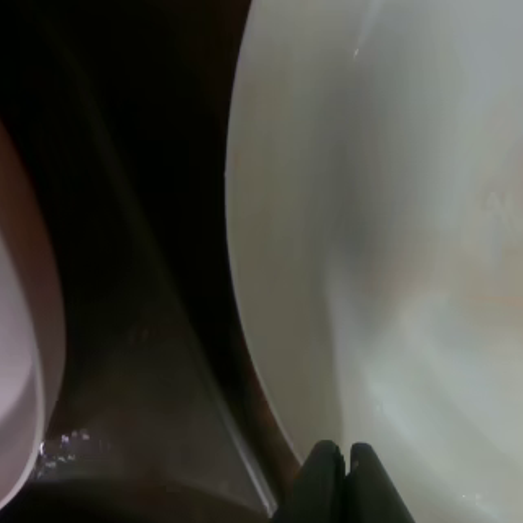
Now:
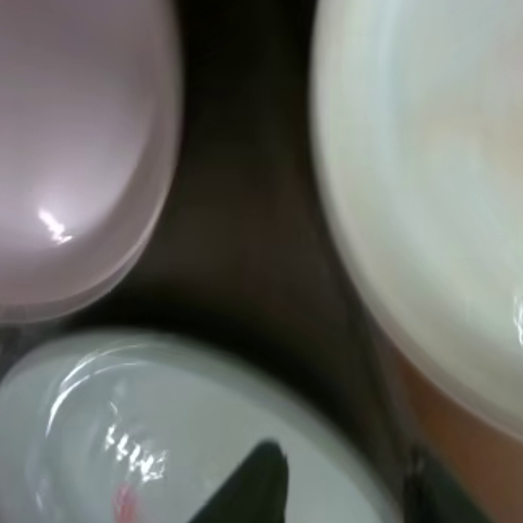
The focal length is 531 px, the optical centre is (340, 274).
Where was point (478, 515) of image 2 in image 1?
on the gripper
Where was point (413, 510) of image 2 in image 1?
on the gripper
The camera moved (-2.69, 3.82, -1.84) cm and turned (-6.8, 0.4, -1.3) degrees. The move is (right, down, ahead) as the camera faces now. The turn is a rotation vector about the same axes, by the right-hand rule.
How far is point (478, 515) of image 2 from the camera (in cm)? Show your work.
Same point in image 1: it moves with the camera, so can't triangulate
Estimated depth ≈ 6.7 cm
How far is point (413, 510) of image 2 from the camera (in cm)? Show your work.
Same point in image 1: it moves with the camera, so can't triangulate
Estimated depth ≈ 8.0 cm
